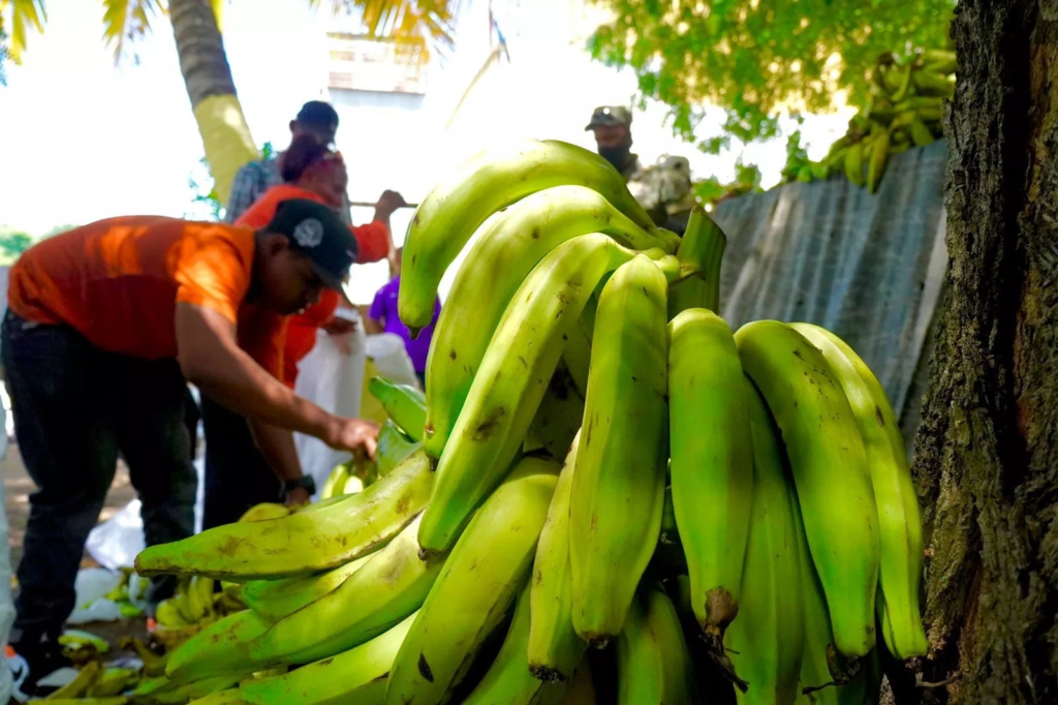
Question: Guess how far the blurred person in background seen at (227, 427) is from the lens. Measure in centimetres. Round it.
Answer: 305 centimetres

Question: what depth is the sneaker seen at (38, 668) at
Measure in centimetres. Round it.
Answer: 253 centimetres

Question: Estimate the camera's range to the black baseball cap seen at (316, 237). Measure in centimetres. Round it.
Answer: 262 centimetres

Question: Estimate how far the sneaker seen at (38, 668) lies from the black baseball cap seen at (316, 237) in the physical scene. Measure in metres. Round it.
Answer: 1.18 metres

